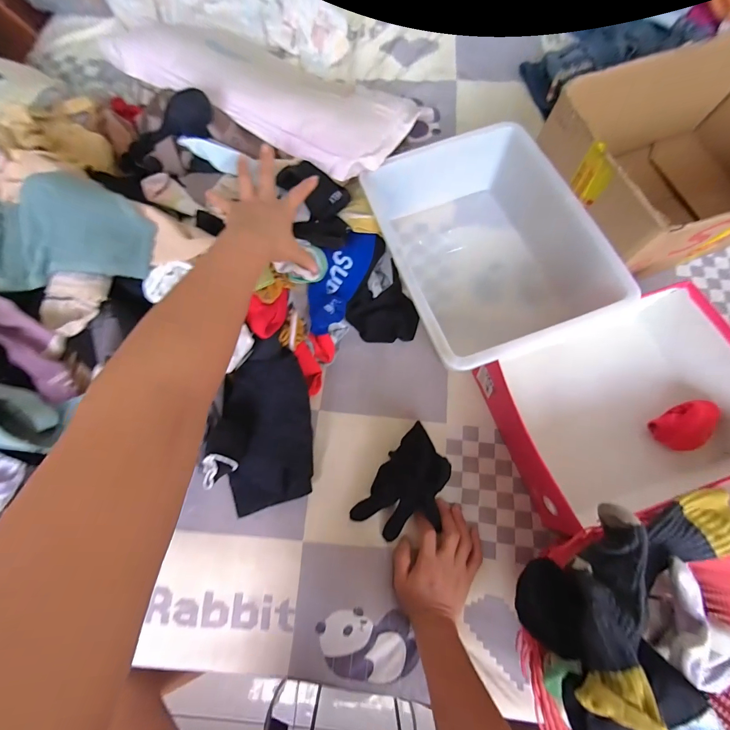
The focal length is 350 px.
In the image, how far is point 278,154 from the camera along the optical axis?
558 millimetres

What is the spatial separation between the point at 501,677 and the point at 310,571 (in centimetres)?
27.3

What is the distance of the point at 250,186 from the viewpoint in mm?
446

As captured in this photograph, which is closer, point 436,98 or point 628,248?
point 628,248

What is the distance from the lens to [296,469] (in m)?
0.463

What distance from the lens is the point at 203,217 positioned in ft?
1.562

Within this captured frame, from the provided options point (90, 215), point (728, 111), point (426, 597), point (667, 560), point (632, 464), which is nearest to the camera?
point (667, 560)

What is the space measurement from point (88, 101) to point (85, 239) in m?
0.368

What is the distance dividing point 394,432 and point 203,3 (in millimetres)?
1001

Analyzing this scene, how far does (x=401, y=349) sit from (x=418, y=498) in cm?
22.0

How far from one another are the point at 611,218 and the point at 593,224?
0.021m

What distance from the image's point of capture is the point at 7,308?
39.7cm

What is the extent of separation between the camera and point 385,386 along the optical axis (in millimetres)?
522

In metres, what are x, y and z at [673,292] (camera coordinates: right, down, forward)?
(0.435, -0.103, 0.488)

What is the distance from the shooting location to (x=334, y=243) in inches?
19.37

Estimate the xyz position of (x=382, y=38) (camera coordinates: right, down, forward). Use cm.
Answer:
(3.8, -71.2, 75.6)

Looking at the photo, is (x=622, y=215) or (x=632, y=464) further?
(x=632, y=464)

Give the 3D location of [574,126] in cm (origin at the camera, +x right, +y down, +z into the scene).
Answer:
(28.3, -32.2, 46.6)

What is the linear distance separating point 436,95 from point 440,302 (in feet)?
1.550

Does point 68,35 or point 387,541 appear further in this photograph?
point 68,35

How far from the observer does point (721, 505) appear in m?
0.374

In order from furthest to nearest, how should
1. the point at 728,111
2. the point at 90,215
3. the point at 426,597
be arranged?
the point at 728,111 > the point at 426,597 > the point at 90,215

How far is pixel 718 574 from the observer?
0.395 metres
